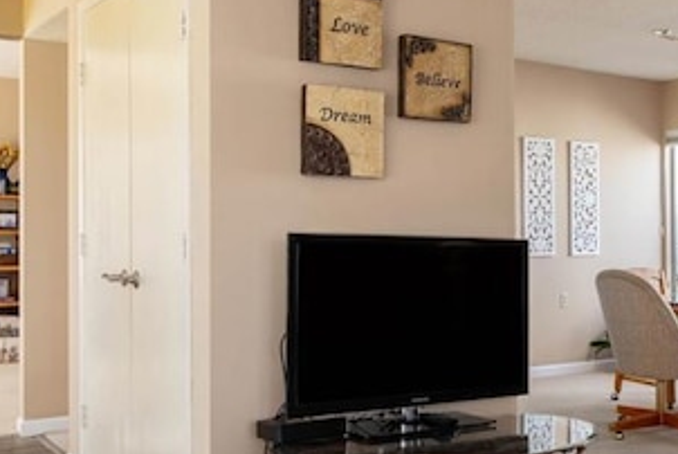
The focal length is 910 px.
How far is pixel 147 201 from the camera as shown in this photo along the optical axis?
3.53 m

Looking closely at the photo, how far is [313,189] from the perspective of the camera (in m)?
3.18

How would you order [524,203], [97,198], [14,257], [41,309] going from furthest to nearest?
1. [14,257]
2. [524,203]
3. [41,309]
4. [97,198]

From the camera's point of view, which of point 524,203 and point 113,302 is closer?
point 113,302

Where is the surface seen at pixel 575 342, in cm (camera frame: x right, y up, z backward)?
(201, -98, -756)

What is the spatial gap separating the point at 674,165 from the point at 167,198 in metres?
6.05

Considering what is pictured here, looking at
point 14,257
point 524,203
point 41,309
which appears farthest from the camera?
point 14,257

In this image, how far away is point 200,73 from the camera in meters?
3.07

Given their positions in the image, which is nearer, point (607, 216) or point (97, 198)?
point (97, 198)

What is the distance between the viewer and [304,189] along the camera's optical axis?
3.17 meters

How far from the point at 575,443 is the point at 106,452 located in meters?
2.08

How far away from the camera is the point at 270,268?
309 cm

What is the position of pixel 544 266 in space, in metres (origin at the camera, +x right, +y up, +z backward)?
(1.69, -0.32, -7.40)

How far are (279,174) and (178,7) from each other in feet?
2.27

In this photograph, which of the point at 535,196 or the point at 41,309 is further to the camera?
the point at 535,196

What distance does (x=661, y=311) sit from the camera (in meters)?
4.68

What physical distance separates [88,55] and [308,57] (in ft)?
4.77

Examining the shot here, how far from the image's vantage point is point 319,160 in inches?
125

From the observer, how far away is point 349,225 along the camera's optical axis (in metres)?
3.24

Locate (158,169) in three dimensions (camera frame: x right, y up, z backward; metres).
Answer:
(-0.65, 0.20, -3.43)

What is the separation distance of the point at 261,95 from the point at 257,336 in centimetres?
79

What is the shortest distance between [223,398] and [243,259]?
0.46m

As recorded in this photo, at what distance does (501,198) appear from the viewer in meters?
3.60
